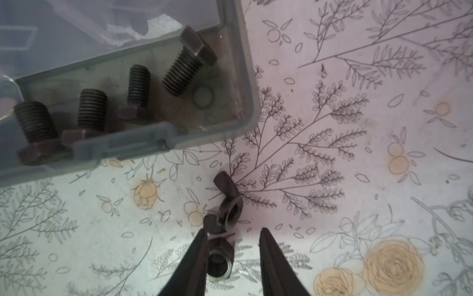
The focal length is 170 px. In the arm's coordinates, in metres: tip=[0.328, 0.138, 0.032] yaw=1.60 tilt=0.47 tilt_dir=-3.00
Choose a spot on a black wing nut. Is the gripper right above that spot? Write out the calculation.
Black wing nut: at (228, 202)
Going straight down, the gripper lands at: (232, 230)
Error right in the picture ≈ -0.003 m
Error up in the picture ≈ 0.017 m
Picture right, in the arm's axes = (cos(yaw), sin(yaw)) = (cos(1.60), sin(1.60)) = (-0.029, 1.000)
Picture up, in the arm's axes = (-sin(yaw), cos(yaw)) = (-1.000, -0.029)
Move = error right × picture right + error up × picture up = -0.003 × (-0.029, 1.000) + 0.017 × (-1.000, -0.029) = (-0.017, -0.003) m
Goal = tip + move = (0.328, 0.138) + (-0.017, -0.003) = (0.311, 0.135) m
Distance to move = √((-0.017)² + (-0.003)²) = 0.017 m
Lined up (within 0.02 m)? 0.017 < 0.02, so yes
